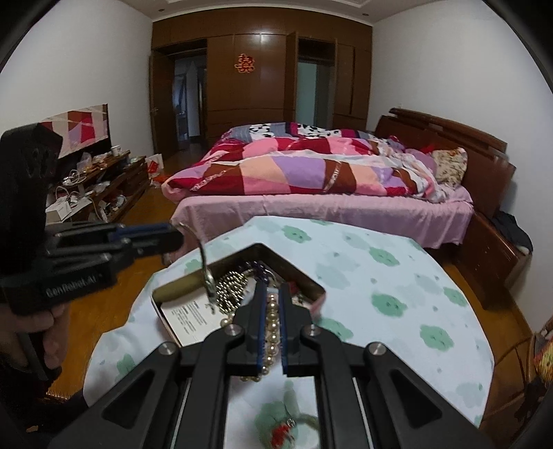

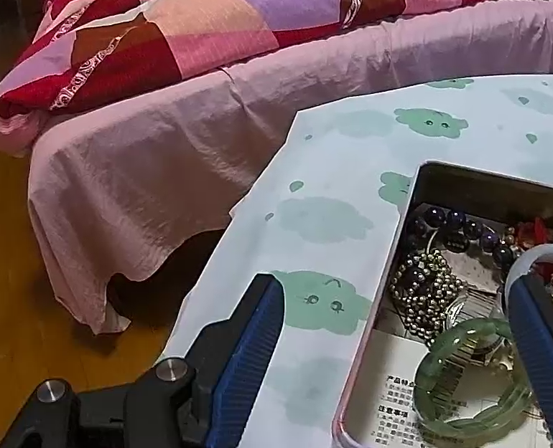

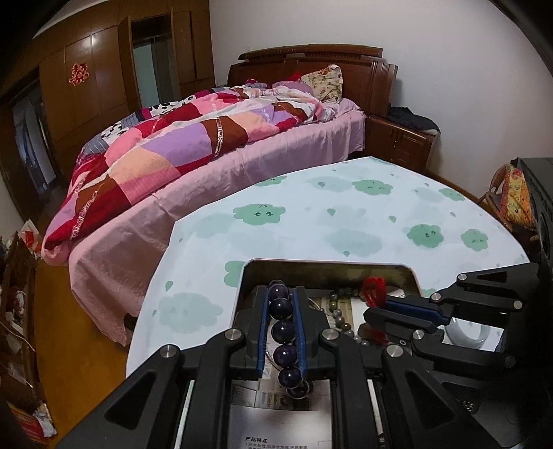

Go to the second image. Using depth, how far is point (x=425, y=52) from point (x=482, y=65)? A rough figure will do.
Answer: 21 cm
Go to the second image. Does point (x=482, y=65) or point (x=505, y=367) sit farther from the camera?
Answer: Point (x=482, y=65)
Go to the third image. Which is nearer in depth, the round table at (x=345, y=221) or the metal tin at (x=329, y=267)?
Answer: The metal tin
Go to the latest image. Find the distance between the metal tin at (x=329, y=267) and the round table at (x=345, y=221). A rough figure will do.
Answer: 11 cm
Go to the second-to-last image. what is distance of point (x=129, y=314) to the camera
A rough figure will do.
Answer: 100 cm
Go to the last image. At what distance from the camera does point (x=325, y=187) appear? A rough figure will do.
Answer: 31 cm
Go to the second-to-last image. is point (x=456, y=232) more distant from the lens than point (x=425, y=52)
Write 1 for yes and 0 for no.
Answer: 0
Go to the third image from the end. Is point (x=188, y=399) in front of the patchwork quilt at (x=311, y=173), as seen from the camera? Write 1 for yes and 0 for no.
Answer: 1
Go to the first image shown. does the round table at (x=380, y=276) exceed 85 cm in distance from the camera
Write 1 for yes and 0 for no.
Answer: 0
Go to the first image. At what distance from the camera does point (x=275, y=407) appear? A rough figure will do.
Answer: 18 cm
